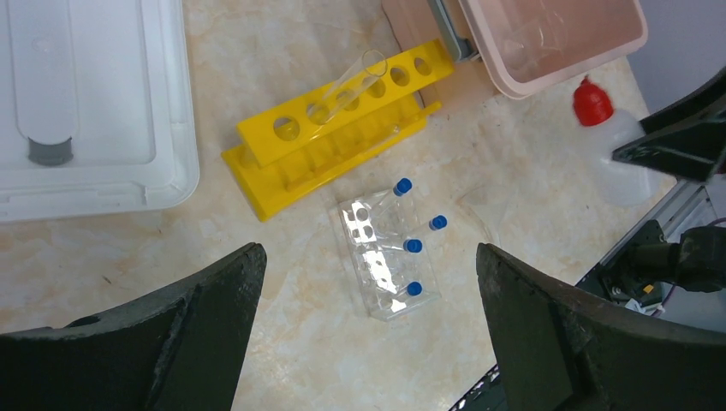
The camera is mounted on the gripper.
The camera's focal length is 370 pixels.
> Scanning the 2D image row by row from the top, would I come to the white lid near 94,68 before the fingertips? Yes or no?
Yes.
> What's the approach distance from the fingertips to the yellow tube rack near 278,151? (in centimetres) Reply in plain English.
Looking down the gripper's axis, the fingertips are behind the yellow tube rack near 278,151 by 14.1cm.
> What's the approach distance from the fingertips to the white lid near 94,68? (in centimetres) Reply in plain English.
Looking down the gripper's axis, the fingertips are behind the white lid near 94,68 by 21.7cm.
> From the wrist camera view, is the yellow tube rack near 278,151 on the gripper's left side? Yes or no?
yes
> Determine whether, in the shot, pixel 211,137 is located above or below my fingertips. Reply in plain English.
Pixel 211,137 appears above the fingertips in the shot.
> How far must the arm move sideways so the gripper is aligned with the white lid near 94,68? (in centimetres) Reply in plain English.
The arm's lateral step to align the jaws with the white lid near 94,68 is 24.2cm left.
